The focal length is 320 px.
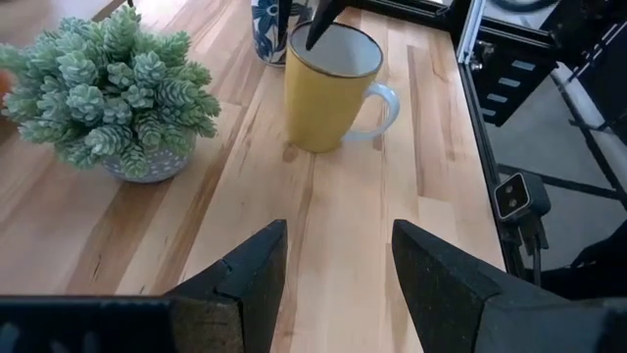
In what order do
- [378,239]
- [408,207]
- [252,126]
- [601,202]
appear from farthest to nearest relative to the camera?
[601,202]
[252,126]
[408,207]
[378,239]

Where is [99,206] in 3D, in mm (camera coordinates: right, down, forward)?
(-200, 25, 291)

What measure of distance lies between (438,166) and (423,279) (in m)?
0.35

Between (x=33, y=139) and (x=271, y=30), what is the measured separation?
293mm

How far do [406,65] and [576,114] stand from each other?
8.276 feet

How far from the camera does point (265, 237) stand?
0.09 m

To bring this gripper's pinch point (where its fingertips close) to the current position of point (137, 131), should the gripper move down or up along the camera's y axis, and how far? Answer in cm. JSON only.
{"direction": "up", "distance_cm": 5.5}

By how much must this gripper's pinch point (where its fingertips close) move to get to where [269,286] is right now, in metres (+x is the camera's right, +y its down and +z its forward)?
(-0.021, 0.007, -0.031)

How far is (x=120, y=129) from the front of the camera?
0.23 meters

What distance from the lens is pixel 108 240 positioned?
0.27m

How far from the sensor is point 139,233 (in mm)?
283

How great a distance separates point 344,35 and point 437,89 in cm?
24.1

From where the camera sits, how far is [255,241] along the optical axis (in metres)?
0.09

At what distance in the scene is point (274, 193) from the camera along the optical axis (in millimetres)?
336

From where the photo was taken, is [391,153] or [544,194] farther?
[391,153]

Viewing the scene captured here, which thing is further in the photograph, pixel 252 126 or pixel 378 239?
pixel 252 126

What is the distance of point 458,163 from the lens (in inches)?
16.42

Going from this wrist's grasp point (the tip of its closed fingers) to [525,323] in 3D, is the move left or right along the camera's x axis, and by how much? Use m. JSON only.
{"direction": "right", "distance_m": 0.024}

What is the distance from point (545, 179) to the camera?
1.81 meters

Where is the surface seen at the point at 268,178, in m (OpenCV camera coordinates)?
(-0.051, 0.000, 0.346)

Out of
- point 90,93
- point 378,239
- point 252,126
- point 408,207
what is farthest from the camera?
point 252,126

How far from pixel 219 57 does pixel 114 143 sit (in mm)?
276

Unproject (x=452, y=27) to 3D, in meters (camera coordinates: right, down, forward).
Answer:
(0.277, -0.307, 0.639)

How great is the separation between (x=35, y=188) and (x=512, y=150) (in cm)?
218.8

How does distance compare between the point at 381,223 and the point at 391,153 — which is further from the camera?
the point at 391,153

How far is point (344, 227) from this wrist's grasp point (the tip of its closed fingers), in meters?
0.22

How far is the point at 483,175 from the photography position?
41.2 centimetres
